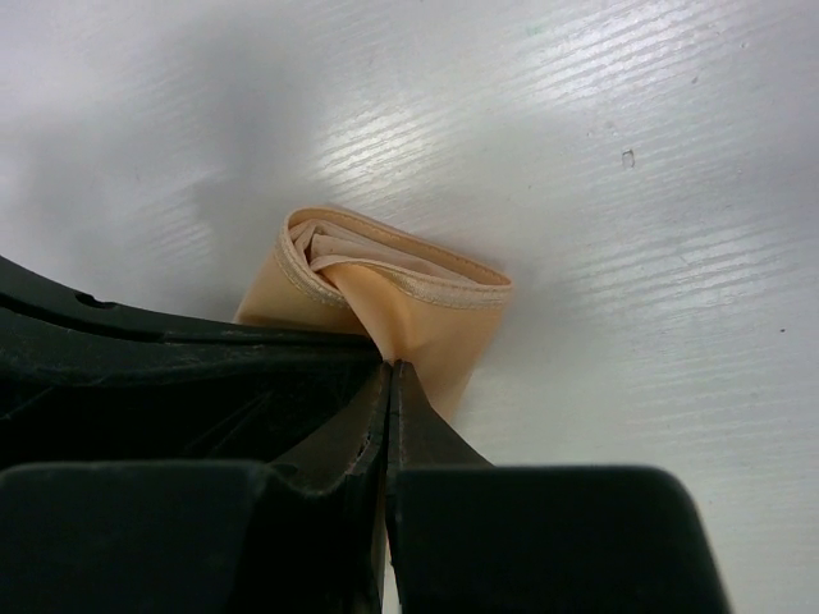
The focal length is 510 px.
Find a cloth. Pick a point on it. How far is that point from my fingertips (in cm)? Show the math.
Where the fingertips would meet: pixel (394, 376), depth ≈ 14.9 cm
Cloth: pixel (342, 271), depth ≈ 14.6 cm
Forward = object depth − fingertip depth = 14.6 − 14.9 = -0.3 cm
Right of the fingertips ≈ -1.5 cm
Down from the fingertips ≈ -3.0 cm
Distance = √(forward² + right² + down²) = √((-0.3)² + (-1.5)² + (-3.0)²) = 3.4 cm
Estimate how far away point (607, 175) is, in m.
0.148
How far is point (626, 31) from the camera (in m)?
0.136
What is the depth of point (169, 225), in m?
0.185
